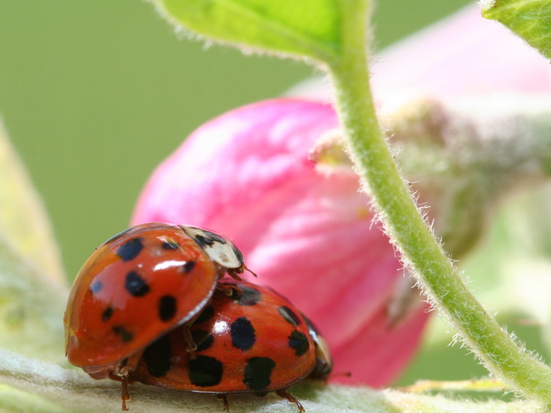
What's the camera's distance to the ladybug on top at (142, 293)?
roughly 4.2 cm
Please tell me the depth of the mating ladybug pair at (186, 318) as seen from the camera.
roughly 4.1 cm
